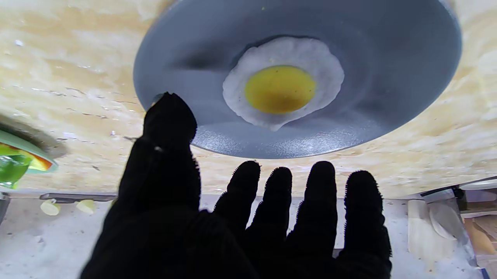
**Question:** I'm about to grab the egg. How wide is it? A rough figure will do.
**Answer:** Roughly 3 inches

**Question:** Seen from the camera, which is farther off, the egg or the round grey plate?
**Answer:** The egg

